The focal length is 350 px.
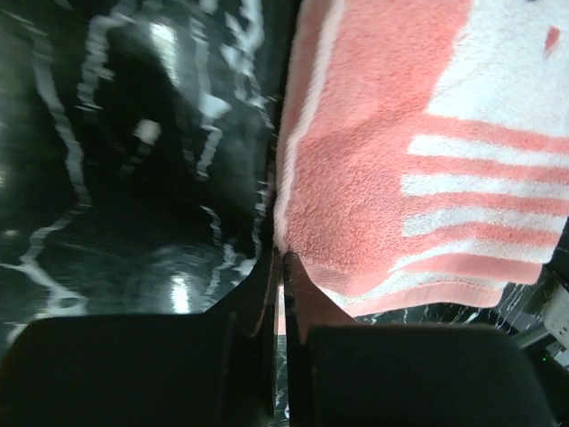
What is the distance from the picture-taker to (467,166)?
17.4cm

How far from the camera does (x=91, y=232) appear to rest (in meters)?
0.11

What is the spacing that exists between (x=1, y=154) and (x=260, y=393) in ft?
0.29

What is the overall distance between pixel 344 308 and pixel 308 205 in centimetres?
6.5

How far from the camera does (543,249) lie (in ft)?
0.71

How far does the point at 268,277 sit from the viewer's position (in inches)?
4.32

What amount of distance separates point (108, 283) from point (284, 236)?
68 mm

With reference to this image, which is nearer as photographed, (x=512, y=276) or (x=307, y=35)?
(x=307, y=35)

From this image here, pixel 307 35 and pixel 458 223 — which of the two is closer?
pixel 307 35

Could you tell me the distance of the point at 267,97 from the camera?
116mm

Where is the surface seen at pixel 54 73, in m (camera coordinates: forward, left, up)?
(0.087, 0.057, 0.035)

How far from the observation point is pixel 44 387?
3.0 cm

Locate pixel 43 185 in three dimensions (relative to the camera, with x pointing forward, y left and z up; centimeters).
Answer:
(9.8, 6.7, 0.8)

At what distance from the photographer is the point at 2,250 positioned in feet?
0.33

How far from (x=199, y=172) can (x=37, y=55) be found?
52mm

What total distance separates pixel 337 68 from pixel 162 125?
0.200 feet

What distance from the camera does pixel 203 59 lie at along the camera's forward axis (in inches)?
3.97

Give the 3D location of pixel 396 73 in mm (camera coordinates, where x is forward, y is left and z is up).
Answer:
(131, -42, 52)

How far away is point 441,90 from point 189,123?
0.10 metres

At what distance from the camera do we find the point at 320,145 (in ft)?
0.44

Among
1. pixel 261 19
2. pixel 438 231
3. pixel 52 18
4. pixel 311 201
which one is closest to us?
pixel 52 18

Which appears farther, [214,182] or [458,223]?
[458,223]

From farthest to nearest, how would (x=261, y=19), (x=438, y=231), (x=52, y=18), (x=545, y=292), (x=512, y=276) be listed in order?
1. (x=545, y=292)
2. (x=512, y=276)
3. (x=438, y=231)
4. (x=261, y=19)
5. (x=52, y=18)
